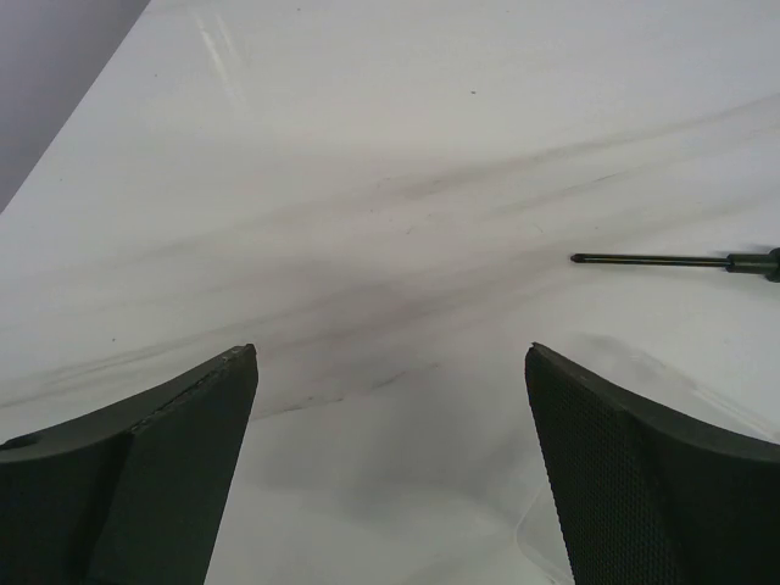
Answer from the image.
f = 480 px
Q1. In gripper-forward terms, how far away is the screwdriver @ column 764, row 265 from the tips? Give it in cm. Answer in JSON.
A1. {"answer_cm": 6}

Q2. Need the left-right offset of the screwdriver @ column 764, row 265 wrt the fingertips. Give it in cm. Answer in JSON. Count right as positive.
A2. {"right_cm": 17}

